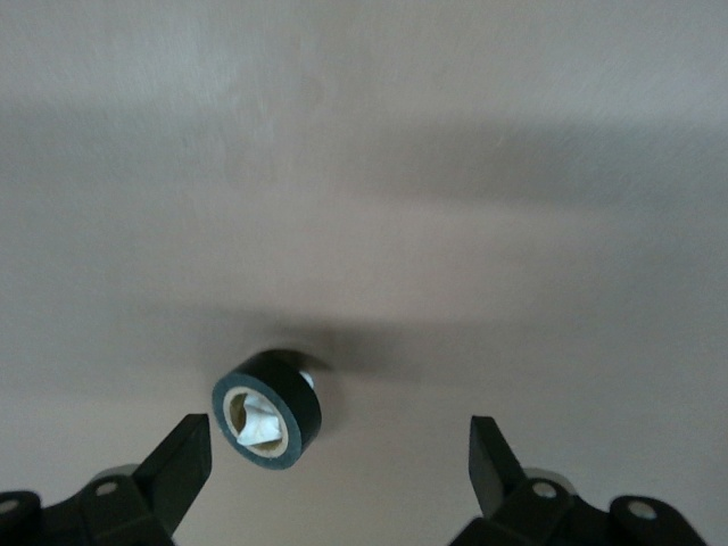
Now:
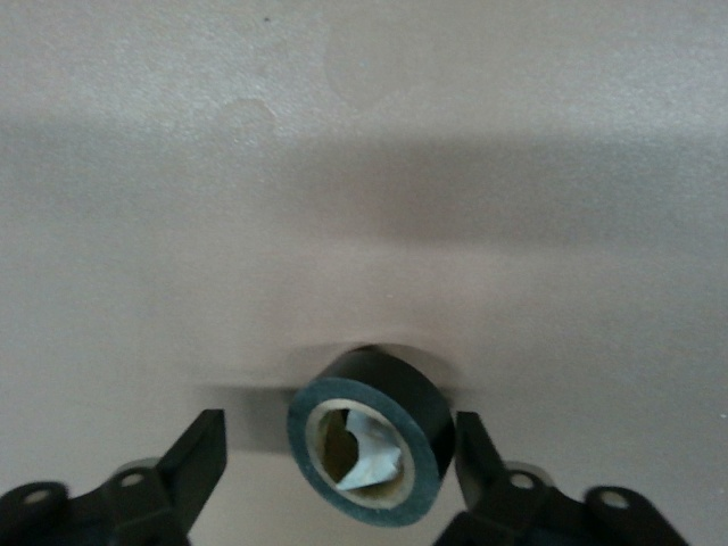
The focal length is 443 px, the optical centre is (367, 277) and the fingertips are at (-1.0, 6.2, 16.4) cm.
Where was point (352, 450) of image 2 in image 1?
[243, 418]
